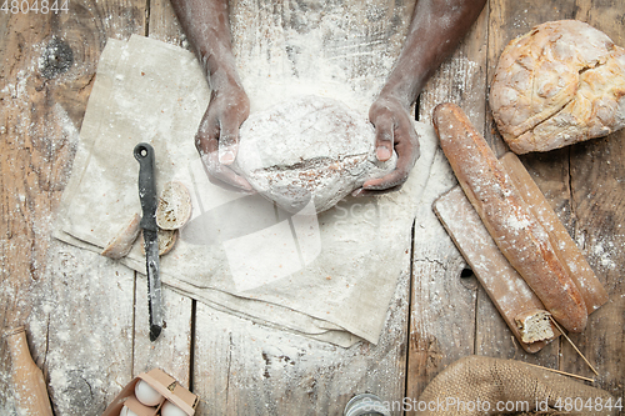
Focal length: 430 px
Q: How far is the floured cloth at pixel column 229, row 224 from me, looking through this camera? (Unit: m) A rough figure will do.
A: around 0.68 m
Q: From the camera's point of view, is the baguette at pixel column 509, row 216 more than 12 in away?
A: yes
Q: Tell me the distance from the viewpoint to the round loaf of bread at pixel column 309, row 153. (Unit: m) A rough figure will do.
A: around 0.56 m
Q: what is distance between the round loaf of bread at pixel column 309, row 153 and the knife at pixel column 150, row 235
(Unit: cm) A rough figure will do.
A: around 28 cm
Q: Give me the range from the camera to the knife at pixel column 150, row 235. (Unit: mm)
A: around 647 mm
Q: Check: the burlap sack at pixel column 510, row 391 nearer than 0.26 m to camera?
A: no
